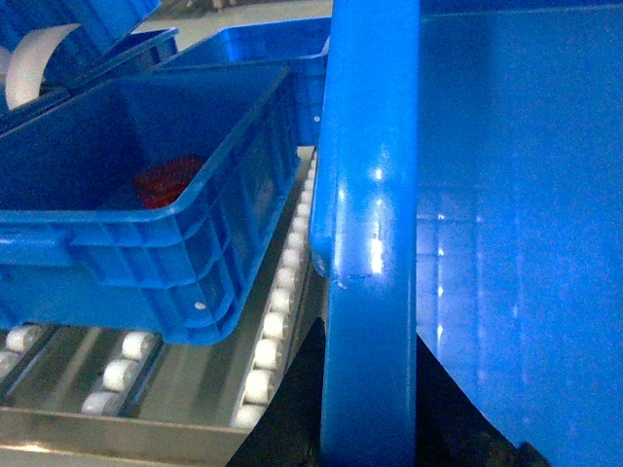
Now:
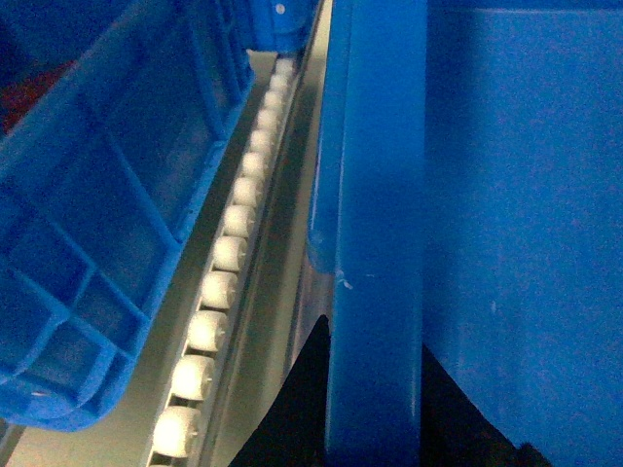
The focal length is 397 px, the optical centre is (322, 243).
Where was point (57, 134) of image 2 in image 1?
[225, 162]
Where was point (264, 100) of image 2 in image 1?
[307, 176]
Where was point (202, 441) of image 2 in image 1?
[284, 360]
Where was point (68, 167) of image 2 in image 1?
[226, 179]
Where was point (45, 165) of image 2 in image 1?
[221, 174]
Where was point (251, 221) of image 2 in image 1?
[305, 241]
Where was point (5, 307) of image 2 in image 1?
[201, 238]
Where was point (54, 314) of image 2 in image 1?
[214, 254]
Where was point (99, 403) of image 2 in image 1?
[222, 328]
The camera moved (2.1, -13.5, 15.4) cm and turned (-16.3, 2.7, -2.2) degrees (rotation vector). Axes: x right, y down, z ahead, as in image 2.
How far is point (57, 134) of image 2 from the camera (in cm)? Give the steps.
Match in image 1: (225, 162)
Lens distortion: small
Corrected for the turn = (225, 162) rotated by (16.3, -2.7, 2.2) degrees = (199, 27)
Parallax in x = 199 - 57 = 142 px
Pixels from centre = 199 - 322 = -123 px
Depth = (focal length * move right - pixels from centre * move ahead) / parallax = (397 * 2.1 - (-123) * 15.4) / 142 = (833.7 - (-1894.2)) / 142 = 2727.9 / 142 = 19.2 cm
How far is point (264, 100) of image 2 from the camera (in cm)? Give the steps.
Match in image 1: (307, 176)
Lens distortion: small
Corrected for the turn = (307, 176) rotated by (16.3, -2.7, 2.2) degrees = (291, 49)
Parallax in y = 49 - 100 = -51 px
Pixels from centre = 49 - 243 = -194 px
Depth = (focal length * move down - pixels from centre * move ahead) / parallax = (397 * (-13.5) - (-194) * 15.4) / (-51) = (-5359.5 - (-2987.6)) / (-51) = -2371.9 / (-51) = 46.5 cm
